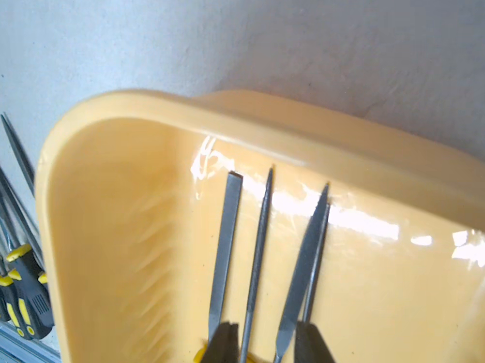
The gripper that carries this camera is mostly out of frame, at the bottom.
- Teleop check — nudging the hand 0.03 meters forward, would it still be short of the storage box located at (117, 224)? Reply YES or NO.
- YES
- Does the hand's line of travel pass the storage box located at (117, 224) at a distance of 0.046 meters or less? Reply YES or NO.
- NO
